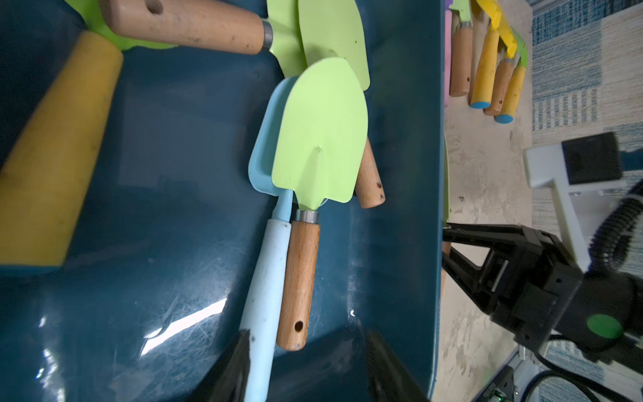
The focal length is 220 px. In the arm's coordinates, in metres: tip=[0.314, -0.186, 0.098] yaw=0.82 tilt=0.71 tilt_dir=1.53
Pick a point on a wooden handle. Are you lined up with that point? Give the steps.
Wooden handle: pixel (304, 235)
Going straight down, the gripper lands at: (260, 275)
Gap right in the image ≈ 0.033 m
Gap up in the image ≈ 0.022 m
Image right, in the arm's axes = (cos(yaw), sin(yaw)) = (cos(0.82), sin(0.82)) = (0.682, 0.731)
Image up, in the arm's axes = (-sin(yaw), cos(yaw)) = (-0.731, 0.682)
Move = gap right · image right + gap up · image up = 0.033 · (0.682, 0.731) + 0.022 · (-0.731, 0.682) = (0.006, 0.039) m
Goal = tip + move = (0.314, -0.186) + (0.006, 0.039) = (0.320, -0.147) m
Length of the move = √(0.006² + 0.039²) = 0.039 m
Lined up (within 0.02 m)? 0.039 ≥ 0.02, so no
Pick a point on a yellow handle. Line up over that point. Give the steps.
Yellow handle: pixel (485, 73)
Going straight down, the gripper lands at: (260, 275)
Gap right in the image ≈ 0.353 m
Gap up in the image ≈ 0.214 m
Image right, in the arm's axes = (cos(yaw), sin(yaw)) = (cos(0.82), sin(0.82)) = (0.682, 0.731)
Image up, in the arm's axes = (-sin(yaw), cos(yaw)) = (-0.731, 0.682)
Move = gap right · image right + gap up · image up = 0.353 · (0.682, 0.731) + 0.214 · (-0.731, 0.682) = (0.084, 0.404) m
Goal = tip + move = (0.314, -0.186) + (0.084, 0.404) = (0.398, 0.218) m
Length of the move = √(0.084² + 0.404²) = 0.413 m
Lined up before moving (within 0.02 m)? 0.413 ≥ 0.02, so no
